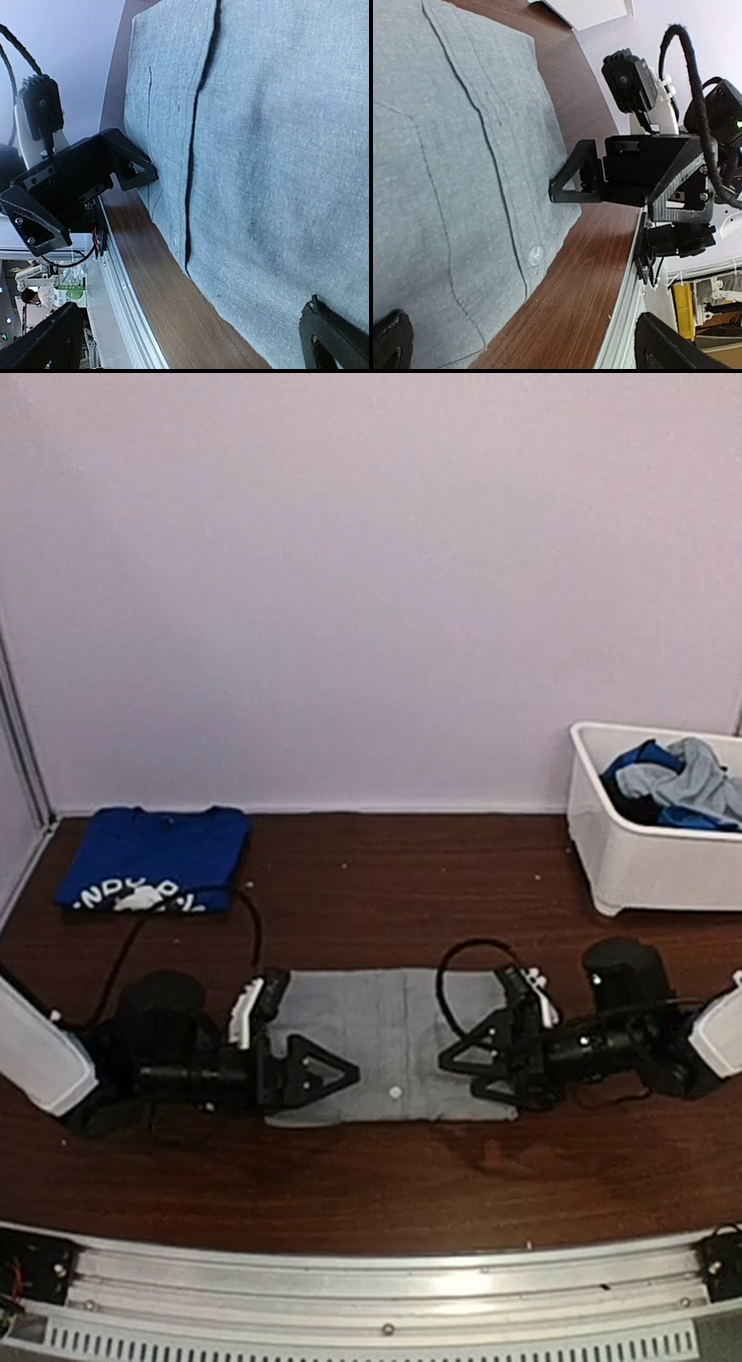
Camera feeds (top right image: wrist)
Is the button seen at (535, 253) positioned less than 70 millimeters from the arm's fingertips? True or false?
false
